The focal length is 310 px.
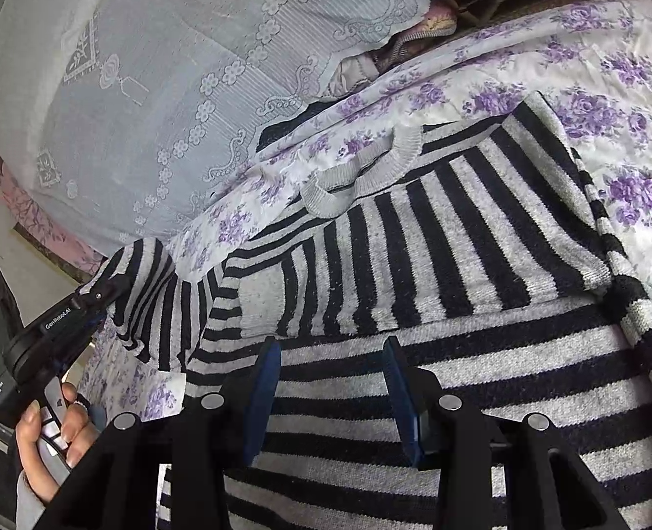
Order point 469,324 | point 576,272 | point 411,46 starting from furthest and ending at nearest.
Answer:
point 411,46, point 469,324, point 576,272

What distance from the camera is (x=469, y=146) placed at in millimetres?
229

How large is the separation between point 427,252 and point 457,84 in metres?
0.198

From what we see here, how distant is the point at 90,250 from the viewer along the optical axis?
1131mm

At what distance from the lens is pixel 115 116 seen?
542mm

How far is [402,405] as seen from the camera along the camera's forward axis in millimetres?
84

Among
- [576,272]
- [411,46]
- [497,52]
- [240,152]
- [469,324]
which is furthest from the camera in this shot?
[240,152]

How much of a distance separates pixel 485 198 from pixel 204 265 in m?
0.413

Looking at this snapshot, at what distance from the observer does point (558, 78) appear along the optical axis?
0.175 m

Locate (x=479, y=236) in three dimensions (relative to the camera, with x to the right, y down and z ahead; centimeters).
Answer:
(9.5, -1.8, 17.1)

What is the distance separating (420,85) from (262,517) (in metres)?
0.427

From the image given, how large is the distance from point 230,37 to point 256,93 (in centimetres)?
13.0

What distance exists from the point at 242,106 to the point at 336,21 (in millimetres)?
257

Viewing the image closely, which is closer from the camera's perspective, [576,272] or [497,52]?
[576,272]

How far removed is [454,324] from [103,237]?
114.9 cm

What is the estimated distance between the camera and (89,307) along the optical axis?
0.197 metres

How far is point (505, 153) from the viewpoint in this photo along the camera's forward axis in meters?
0.185

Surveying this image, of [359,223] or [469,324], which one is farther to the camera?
[359,223]

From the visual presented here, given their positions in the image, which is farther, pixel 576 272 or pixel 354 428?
pixel 354 428

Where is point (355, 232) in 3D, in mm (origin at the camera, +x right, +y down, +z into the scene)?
(24, -27, 249)

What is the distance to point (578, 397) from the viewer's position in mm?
88

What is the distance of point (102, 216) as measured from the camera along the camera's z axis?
801 mm

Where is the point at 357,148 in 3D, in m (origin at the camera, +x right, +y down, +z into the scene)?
(0.037, -0.135, 0.335)
